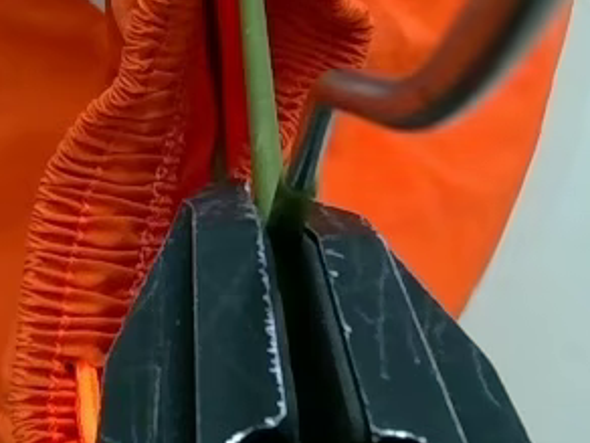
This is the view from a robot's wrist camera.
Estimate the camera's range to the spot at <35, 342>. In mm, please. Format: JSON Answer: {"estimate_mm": 136}
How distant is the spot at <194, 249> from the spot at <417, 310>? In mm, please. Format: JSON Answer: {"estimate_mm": 20}
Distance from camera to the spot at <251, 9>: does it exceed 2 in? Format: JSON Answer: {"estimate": true}
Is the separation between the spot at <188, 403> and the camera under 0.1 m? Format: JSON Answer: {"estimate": true}
